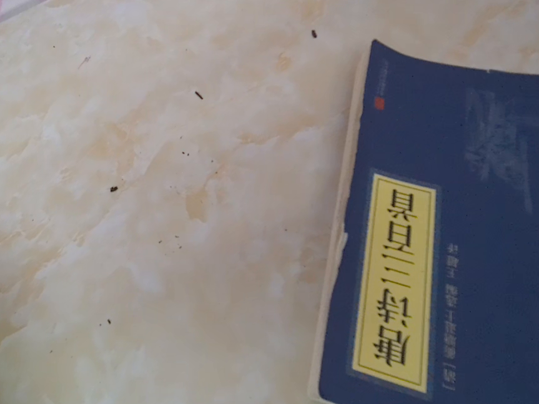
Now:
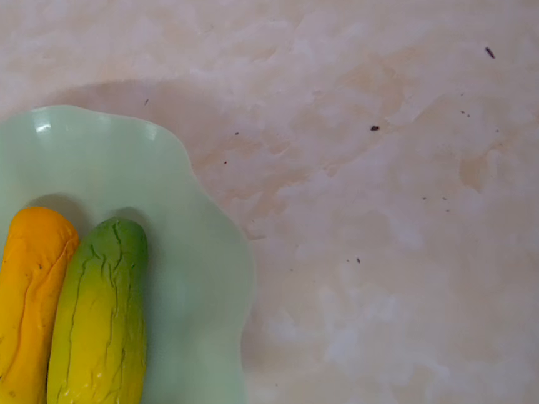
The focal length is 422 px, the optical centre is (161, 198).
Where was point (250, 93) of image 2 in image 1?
[8, 188]
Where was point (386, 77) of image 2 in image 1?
[120, 139]
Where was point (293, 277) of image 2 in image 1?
[52, 359]
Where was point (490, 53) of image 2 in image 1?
[199, 95]
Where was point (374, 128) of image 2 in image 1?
[113, 189]
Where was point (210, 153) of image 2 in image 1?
out of view
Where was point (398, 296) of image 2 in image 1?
[146, 346]
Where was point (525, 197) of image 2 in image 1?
[241, 213]
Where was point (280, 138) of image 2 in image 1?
[34, 223]
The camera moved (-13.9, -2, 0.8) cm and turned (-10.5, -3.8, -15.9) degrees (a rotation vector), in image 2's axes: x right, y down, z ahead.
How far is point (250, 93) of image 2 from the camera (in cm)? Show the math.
Same point in image 1: (8, 188)
Lens distortion: small, but non-square pixels can throw off triangulation
Depth by eye ≈ 29.5 cm
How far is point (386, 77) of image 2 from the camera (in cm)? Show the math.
Same point in image 1: (120, 139)
Lens distortion: small, but non-square pixels can throw off triangulation
Depth by eye ≈ 27.7 cm
